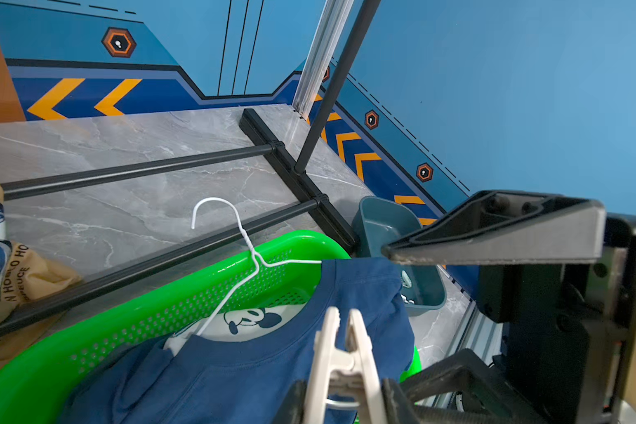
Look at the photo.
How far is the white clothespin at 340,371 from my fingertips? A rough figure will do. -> ~0.01 m
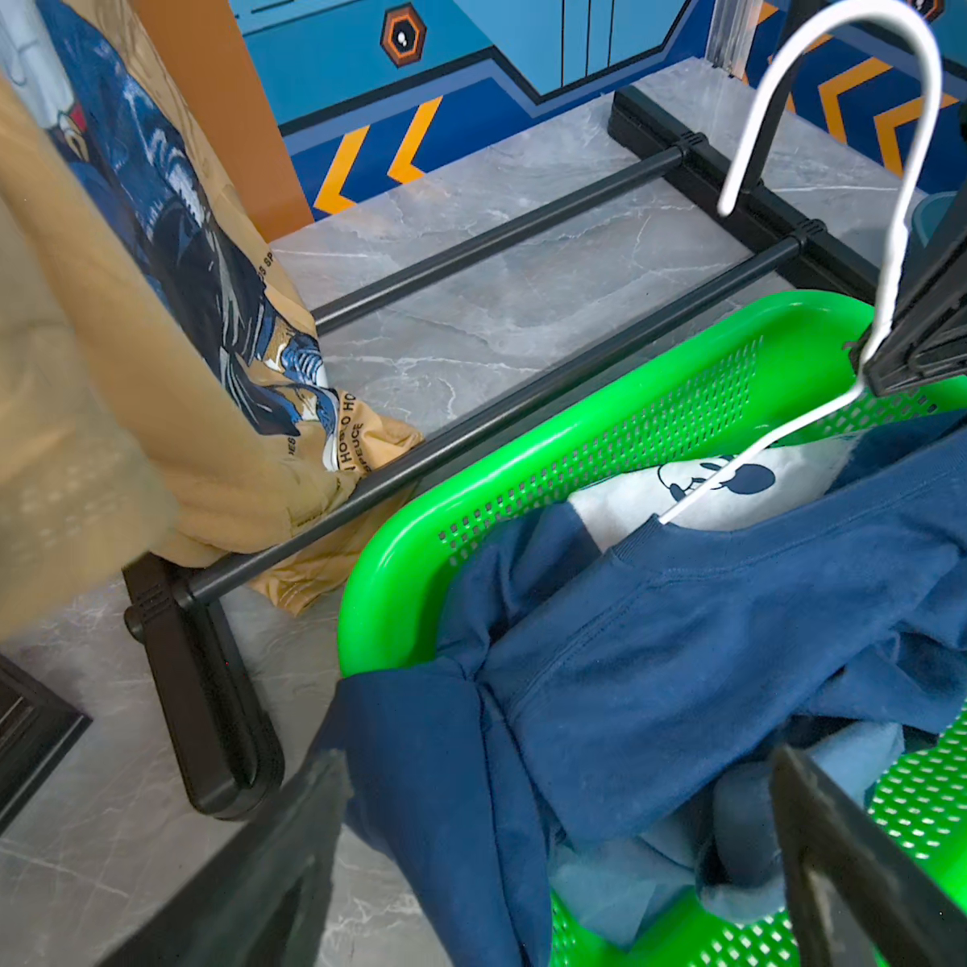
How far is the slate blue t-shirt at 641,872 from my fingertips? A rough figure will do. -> ~0.20 m
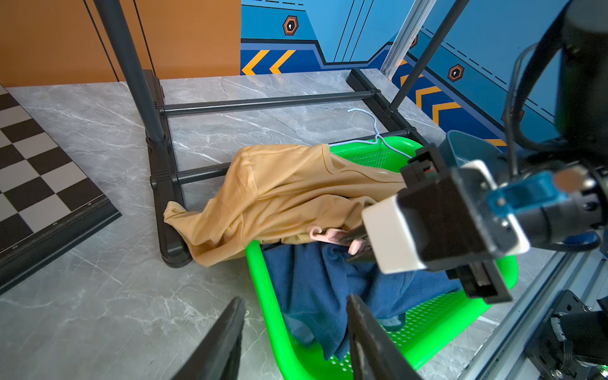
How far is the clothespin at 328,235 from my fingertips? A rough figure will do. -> ~0.12 m
